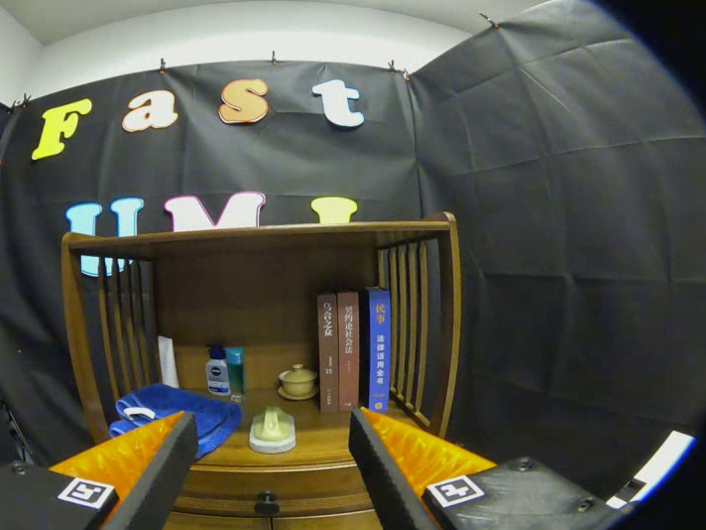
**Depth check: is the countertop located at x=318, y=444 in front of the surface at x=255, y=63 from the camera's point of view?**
Yes.

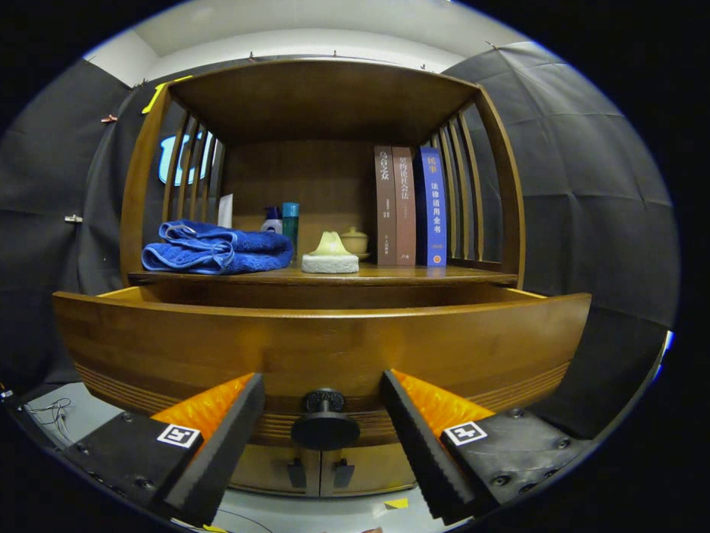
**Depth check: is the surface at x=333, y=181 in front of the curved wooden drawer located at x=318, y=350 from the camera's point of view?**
No.

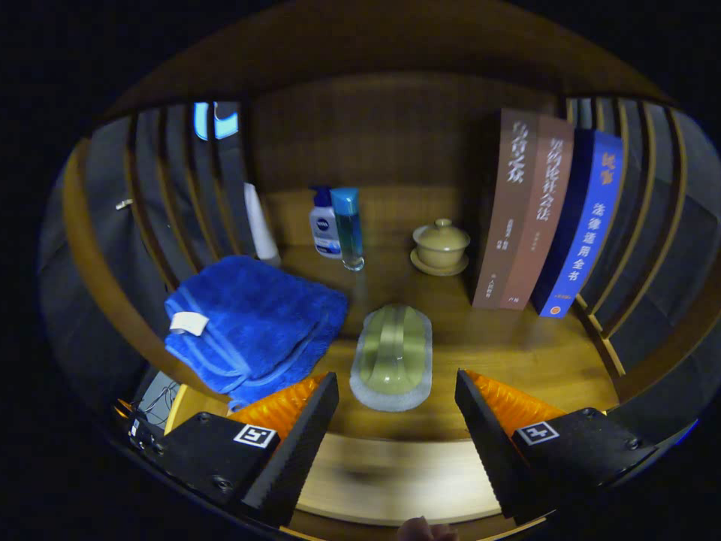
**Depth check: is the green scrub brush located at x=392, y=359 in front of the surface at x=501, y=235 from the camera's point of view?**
Yes.

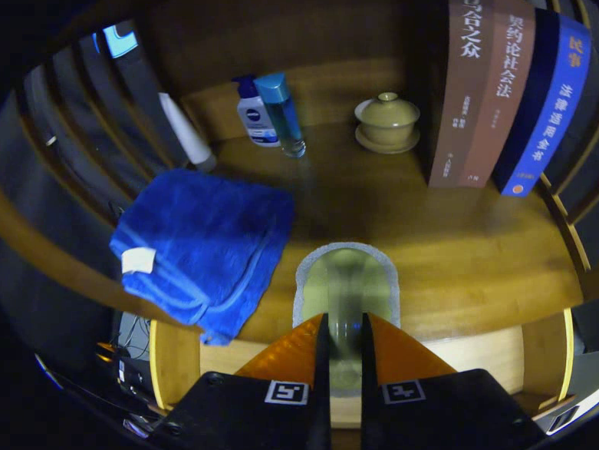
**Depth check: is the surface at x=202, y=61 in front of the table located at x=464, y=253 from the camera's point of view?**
No.

